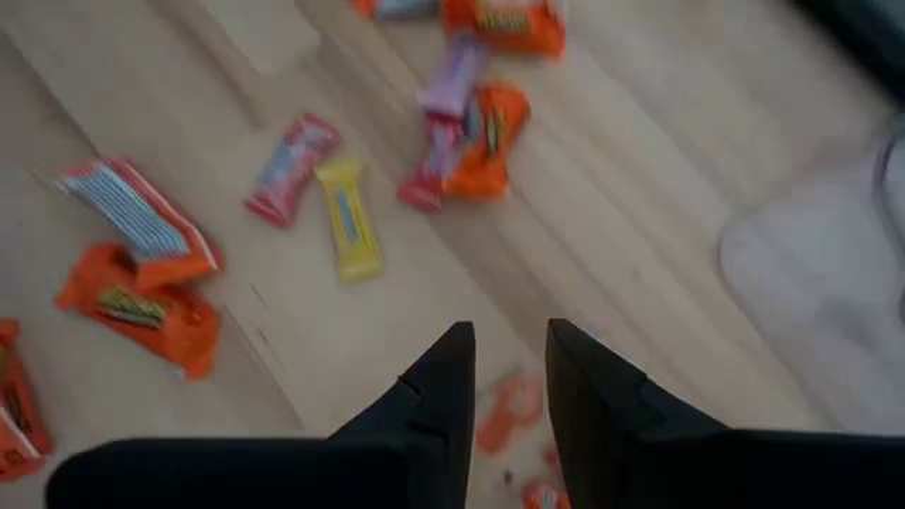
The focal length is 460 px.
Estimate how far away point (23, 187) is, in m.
0.235
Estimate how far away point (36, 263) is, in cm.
22.8
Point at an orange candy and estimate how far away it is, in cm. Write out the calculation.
Location: (164, 317)
Edges: (73, 267), (214, 346)
Apparent size = √((214 − 73)² + (346 − 267)²) = 162 px
Actual size ≈ 8.0 cm
Distance from the camera = focal length × actual size ÷ apparent size = 460 × 8.0 ÷ 162 = 22.7 cm
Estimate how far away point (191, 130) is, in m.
0.247
